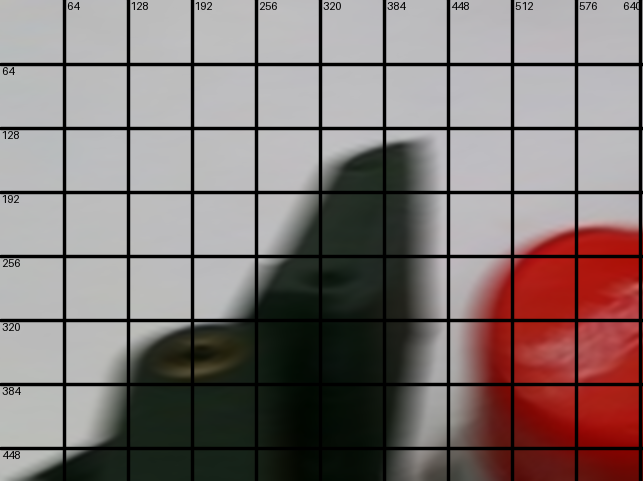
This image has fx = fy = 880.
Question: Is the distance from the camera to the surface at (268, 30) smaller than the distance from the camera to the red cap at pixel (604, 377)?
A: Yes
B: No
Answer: B

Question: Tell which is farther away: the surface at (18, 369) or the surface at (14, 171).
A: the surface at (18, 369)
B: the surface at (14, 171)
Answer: B

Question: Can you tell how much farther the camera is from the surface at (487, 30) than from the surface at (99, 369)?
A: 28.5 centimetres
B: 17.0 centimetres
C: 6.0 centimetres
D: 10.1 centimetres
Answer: D

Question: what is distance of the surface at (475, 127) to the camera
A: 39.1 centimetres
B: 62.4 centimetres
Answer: A

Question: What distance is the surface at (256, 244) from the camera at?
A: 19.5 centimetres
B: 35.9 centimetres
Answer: B

